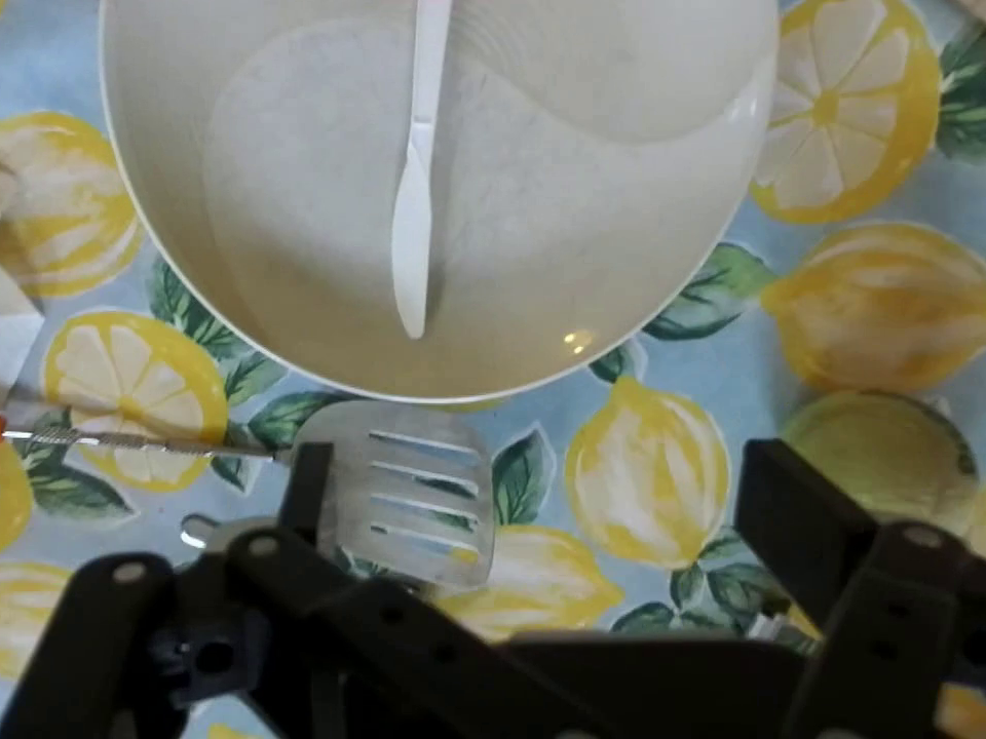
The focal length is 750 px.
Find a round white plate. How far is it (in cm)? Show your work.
Location: (611, 225)
Endpoints: (135, 201), (741, 201)
Size in the image = 741 − 135 = 606 px
Actual size ≈ 20.9 cm
Depth = focal length × actual size / size in the image = 750 × 20.9 / 606 = 25.9 cm
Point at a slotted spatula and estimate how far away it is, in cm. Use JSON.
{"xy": [406, 493], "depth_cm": 30.6}
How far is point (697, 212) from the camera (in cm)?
26.6
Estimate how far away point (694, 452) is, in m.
0.321
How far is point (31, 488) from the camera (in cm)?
33.3
